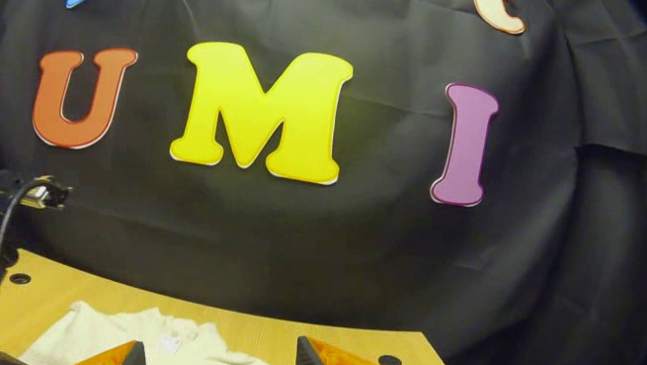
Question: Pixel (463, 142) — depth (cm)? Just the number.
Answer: 69.7

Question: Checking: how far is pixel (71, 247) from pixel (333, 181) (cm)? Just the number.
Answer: 68.1

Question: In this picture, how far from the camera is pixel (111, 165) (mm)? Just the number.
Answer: 606

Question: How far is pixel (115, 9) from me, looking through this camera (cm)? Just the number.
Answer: 59.7

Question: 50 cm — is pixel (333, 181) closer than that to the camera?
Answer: no

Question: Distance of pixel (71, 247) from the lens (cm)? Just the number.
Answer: 60.3

